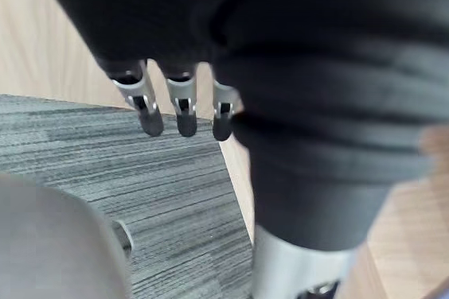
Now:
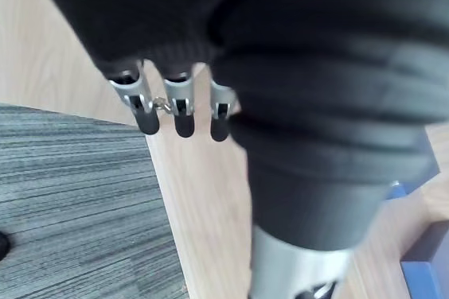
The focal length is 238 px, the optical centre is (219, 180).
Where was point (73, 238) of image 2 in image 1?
[159, 234]
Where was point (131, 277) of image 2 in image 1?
[213, 271]
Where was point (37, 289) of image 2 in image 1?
[131, 284]
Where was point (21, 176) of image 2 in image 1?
[111, 175]
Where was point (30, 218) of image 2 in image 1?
[121, 214]
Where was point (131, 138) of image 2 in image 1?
[202, 132]
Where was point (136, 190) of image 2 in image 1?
[210, 184]
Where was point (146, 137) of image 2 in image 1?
hidden
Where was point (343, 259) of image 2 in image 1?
on the gripper
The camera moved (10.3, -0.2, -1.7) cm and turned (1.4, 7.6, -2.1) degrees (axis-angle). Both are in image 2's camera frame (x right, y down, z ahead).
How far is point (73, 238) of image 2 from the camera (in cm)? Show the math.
In image 1: (159, 234)
Lens distortion: small
Without the rotation = (159, 234) rotated by (-1.4, -7.6, 2.1) degrees = (121, 240)
Parallax in x = 121 - 73 = 48 px
Pixels from centre = 121 - 219 = -98 px
Depth = (focal length · move right - pixels from centre · move ahead) / parallax = (238 · 10.3 - (-98) · (-1.7)) / 48 = (2451.4 - 166.6) / 48 = 2284.8 / 48 = 47.6 cm
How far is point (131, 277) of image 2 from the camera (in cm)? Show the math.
In image 1: (213, 271)
Lens distortion: small
Without the rotation = (213, 271) rotated by (-1.4, -7.6, 2.1) degrees = (177, 278)
Parallax in x = 177 - 131 = 46 px
Pixels from centre = 177 - 219 = -42 px
Depth = (focal length · move right - pixels from centre · move ahead) / parallax = (238 · 10.3 - (-42) · (-1.7)) / 46 = (2451.4 - 71.4) / 46 = 2380 / 46 = 51.7 cm
